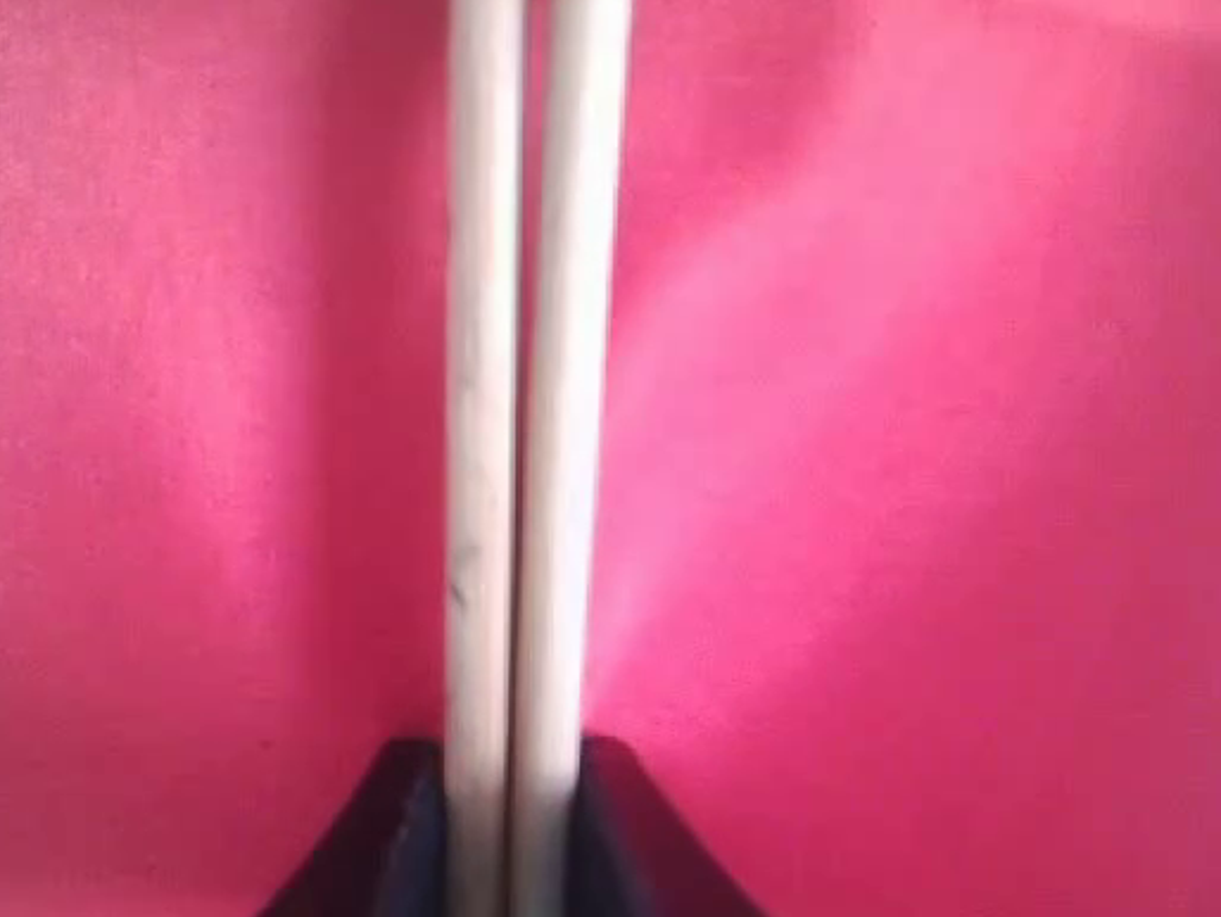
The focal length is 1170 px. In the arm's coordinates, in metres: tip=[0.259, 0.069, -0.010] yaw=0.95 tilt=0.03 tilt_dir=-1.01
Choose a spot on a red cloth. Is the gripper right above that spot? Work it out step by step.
Red cloth: pixel (93, 238)
Spot straight below the gripper: (513, 829)
Error right in the image ~ -0.037 m
Error up in the image ~ 0.058 m
Image right, in the arm's axes = (cos(yaw), sin(yaw)) = (cos(0.95), sin(0.95)) = (0.582, 0.813)
Image up, in the arm's axes = (-sin(yaw), cos(yaw)) = (-0.813, 0.582)
Move = error right * image right + error up * image up = -0.037 * (0.582, 0.813) + 0.058 * (-0.813, 0.582) = (-0.069, 0.004) m
Target = tip + move = (0.259, 0.069) + (-0.069, 0.004) = (0.190, 0.073) m
Distance to move = sqrt((-0.069)**2 + 0.004**2) = 0.069 m
Lined up (within 0.02 m)? 0.069 >= 0.02, so no
